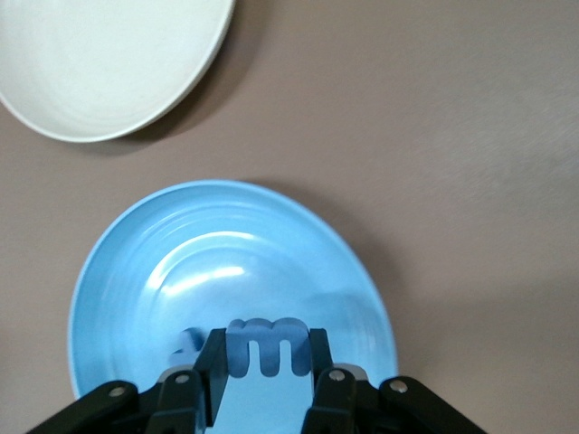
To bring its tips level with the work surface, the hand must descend 5.0 cm.
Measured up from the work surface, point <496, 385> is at 0.0 cm.
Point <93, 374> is 2.0 cm above the work surface.
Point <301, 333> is 6.4 cm above the work surface.
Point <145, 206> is 2.4 cm above the work surface.
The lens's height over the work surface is 20.4 cm.
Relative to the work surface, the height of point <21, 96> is 1.6 cm.
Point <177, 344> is 0.0 cm above the work surface.
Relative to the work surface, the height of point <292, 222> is 1.5 cm.
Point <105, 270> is 1.8 cm above the work surface.
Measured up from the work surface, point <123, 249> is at 1.6 cm.
